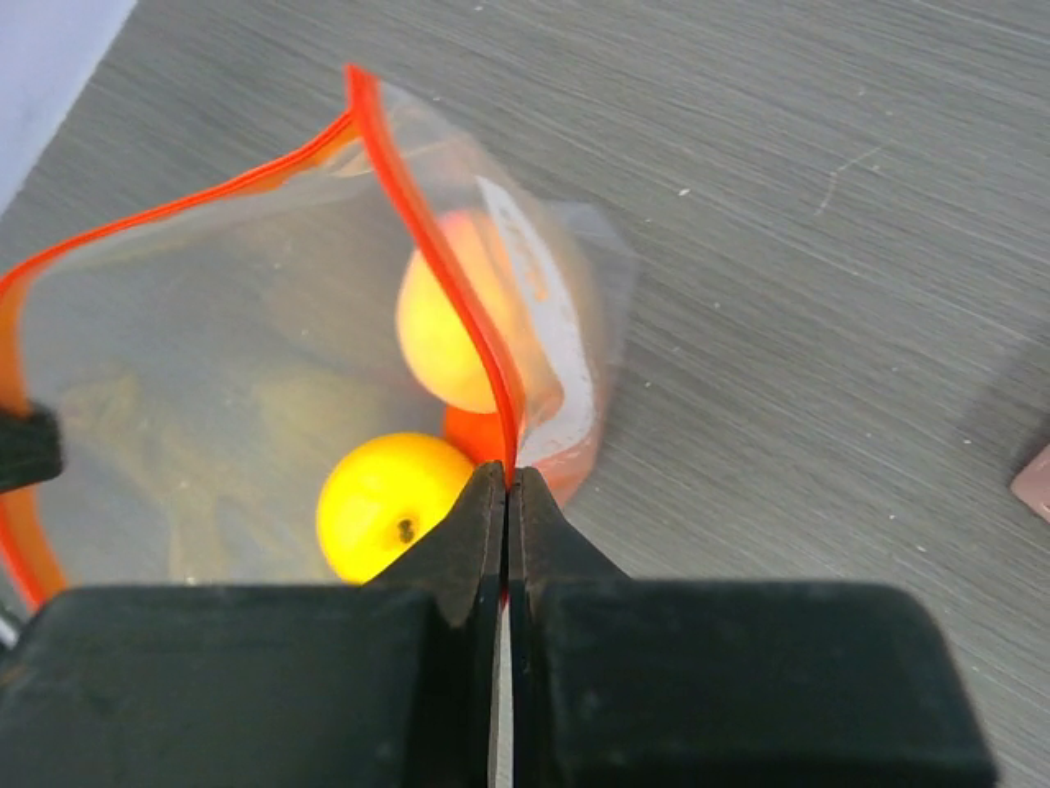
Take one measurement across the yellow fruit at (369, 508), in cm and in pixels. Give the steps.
Physical size ≈ 7.6 cm
Opposite edges: (322, 550), (445, 443)
Size in the image = sqrt((445 - 322)^2 + (550 - 443)^2) = 163 px
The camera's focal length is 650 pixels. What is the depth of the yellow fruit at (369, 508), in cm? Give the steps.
Depth = focal length * physical size / size in the image = 650 * 7.6 / 163 = 30.3 cm
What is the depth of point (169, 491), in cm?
45.9
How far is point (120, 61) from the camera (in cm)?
51.5
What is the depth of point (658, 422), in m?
0.388
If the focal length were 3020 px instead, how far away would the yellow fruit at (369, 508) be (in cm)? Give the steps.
Depth = focal length * physical size / size in the image = 3020 * 7.6 / 163 = 140.8 cm
